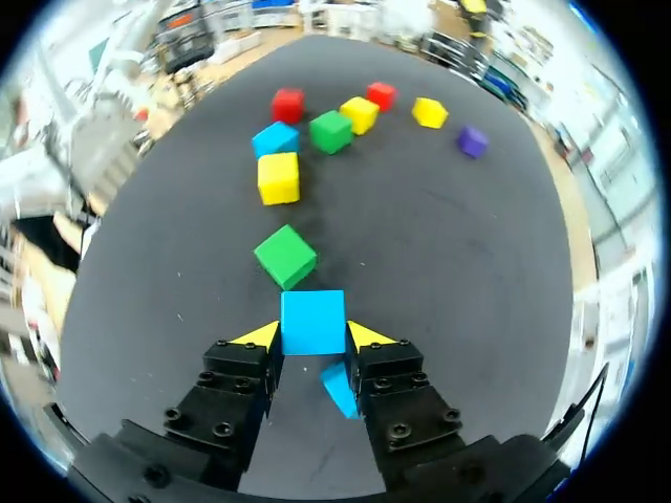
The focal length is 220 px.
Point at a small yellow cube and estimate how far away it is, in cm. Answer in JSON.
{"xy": [430, 112], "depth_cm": 22.8}
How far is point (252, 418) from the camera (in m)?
0.050
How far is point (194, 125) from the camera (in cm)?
23.4
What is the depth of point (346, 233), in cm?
18.2
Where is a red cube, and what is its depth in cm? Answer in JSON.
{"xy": [287, 102], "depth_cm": 20.6}
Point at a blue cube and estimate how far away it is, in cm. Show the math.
Pixel: (312, 314)
Edge pixels: (280, 323), (345, 322)
Size in the image = √((345 − 280)² + (323 − 322)²) = 65 px
Real size ≈ 3.2 cm
Distance from the camera = focal length × real size / size in the image = 220 × 3.2 / 65 = 10.8 cm
